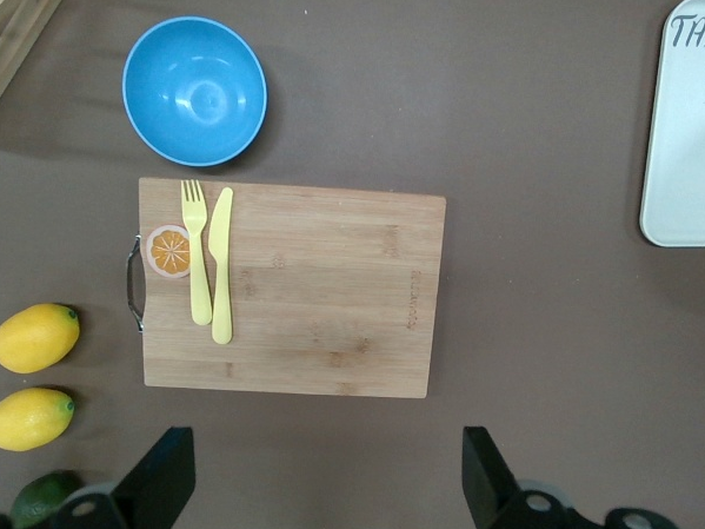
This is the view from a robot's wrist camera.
Estimate the depth separation of point 353,364 relative to point 545,495. I need it in centimetres. Roughly is fine.
42 centimetres.
I wonder if point 338,273 is further away from the camera than point 437,520.
No.
Report the depth value at point 666,94. I need it in centimetres. Roughly is fine.
49 centimetres.
Point 143,106 is how far from the camera? I need it in centimetres. Roughly is fine.
44 centimetres.
Estimate the distance between the camera and point 662,387. I need it in centimetres. Roughly is fine.
56 centimetres.
how far between point 143,106 and point 545,495
I need it in centimetres. Roughly is fine.
47 centimetres.
